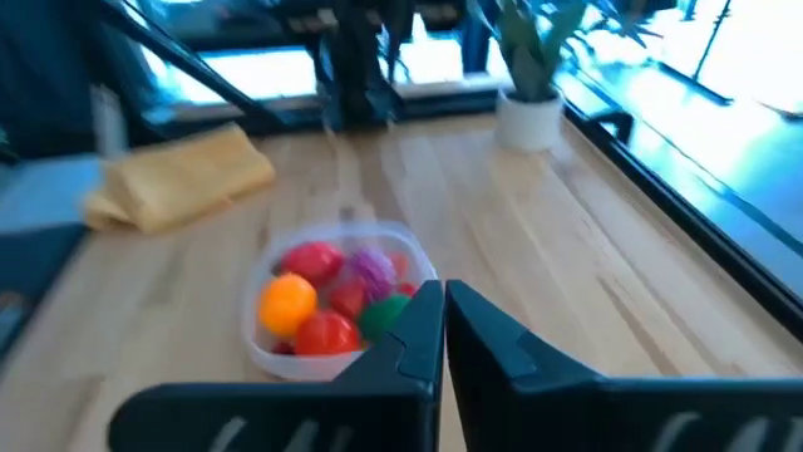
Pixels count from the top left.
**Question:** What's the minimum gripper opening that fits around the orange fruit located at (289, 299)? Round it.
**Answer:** 0.05 m

